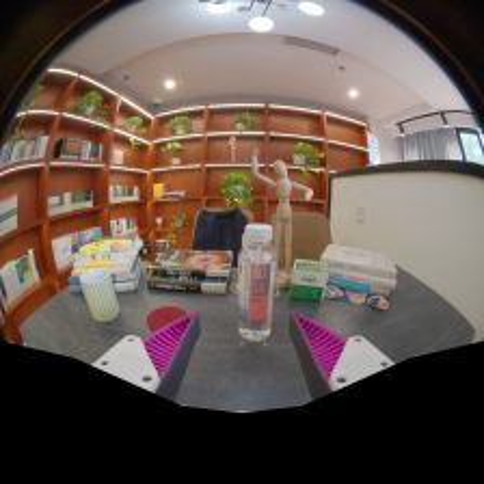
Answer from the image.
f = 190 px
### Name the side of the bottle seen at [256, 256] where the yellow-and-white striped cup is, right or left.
Left

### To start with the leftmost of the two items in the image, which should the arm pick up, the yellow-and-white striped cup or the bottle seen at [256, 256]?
The yellow-and-white striped cup

